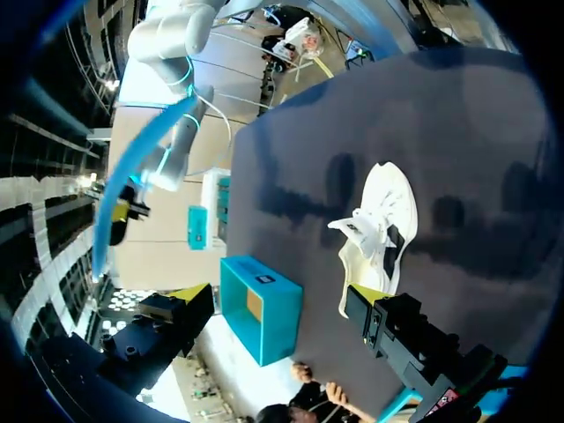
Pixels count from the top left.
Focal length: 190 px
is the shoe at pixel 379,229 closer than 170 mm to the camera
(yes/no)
no

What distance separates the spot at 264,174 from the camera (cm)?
72.4 cm

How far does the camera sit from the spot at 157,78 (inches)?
43.2 in

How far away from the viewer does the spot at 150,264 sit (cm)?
196.8 cm

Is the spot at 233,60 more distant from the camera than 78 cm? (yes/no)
yes

